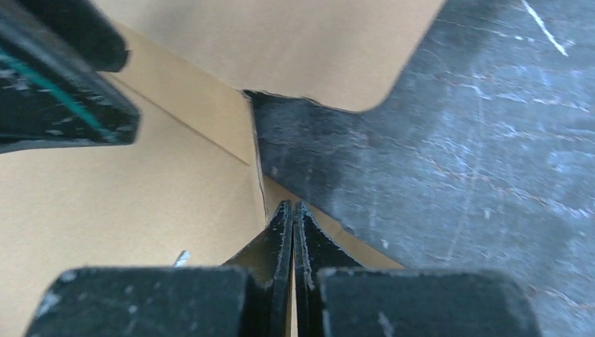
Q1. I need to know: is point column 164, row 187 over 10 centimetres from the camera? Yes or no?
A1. yes

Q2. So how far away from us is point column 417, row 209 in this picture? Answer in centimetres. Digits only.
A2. 18.4

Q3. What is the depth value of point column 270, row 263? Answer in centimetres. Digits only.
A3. 7.9

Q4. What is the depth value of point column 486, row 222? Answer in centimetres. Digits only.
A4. 18.0

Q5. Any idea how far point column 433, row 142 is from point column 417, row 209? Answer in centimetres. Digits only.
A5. 4.0

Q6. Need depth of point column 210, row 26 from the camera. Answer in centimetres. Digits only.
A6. 15.6

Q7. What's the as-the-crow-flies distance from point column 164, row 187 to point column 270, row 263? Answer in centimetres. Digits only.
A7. 13.9

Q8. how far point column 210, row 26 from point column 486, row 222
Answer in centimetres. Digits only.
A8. 17.2

